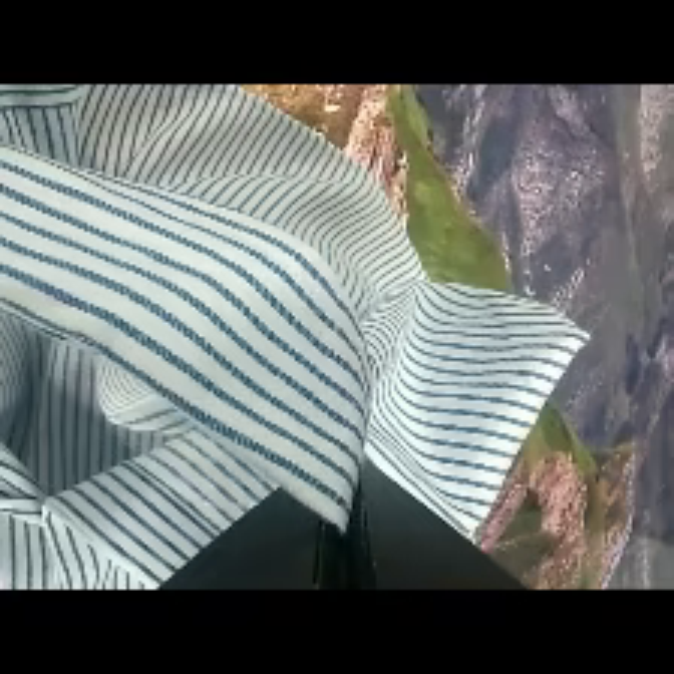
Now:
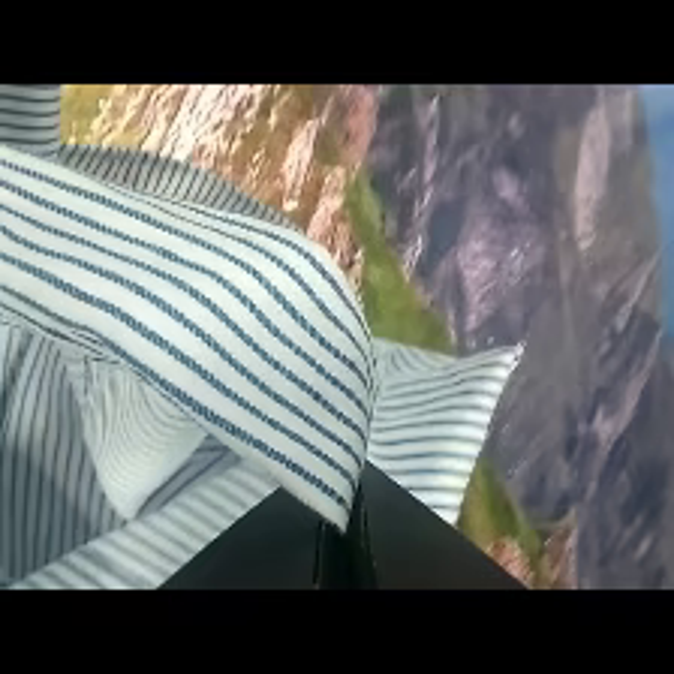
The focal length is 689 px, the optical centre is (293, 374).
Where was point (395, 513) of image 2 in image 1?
on the gripper
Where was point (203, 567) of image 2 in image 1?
on the gripper
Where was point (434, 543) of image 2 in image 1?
on the gripper
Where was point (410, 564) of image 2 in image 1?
on the gripper
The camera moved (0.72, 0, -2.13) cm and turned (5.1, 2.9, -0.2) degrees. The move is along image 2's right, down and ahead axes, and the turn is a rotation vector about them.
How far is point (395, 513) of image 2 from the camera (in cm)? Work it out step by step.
Same point in image 1: it moves with the camera, so can't triangulate
Estimated depth ~ 12.9 cm
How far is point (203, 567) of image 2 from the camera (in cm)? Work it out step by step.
Same point in image 1: it moves with the camera, so can't triangulate
Estimated depth ~ 10.7 cm
